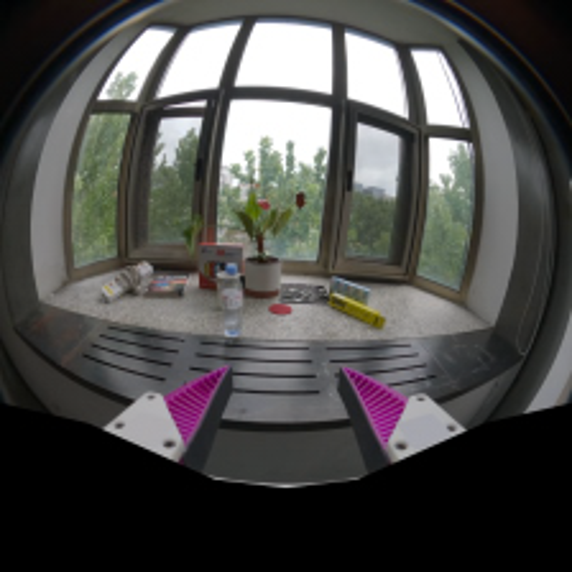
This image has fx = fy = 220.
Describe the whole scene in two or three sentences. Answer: A speckled pale ledge in front of a wide set of windows holds a plant in a pale pot, a clear bottle, a yellow package and several other small items. Green trees and a bright, pale sky can be seen through the glass. Two gripper fingers with magenta ridged pads reach in from the bottom of the view.
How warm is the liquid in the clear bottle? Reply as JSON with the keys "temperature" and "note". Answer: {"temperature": null, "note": "The photo can't show how warm the liquid is."}
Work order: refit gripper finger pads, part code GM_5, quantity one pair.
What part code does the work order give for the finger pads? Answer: The work order gives the part code GM_5.
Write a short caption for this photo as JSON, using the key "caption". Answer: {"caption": "Gripper facing a windowsill with a plant and assorted small items"}
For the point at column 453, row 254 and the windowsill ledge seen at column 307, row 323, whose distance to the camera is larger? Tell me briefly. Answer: The point at column 453, row 254 is further away.
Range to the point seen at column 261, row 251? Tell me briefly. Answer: 981 millimetres.
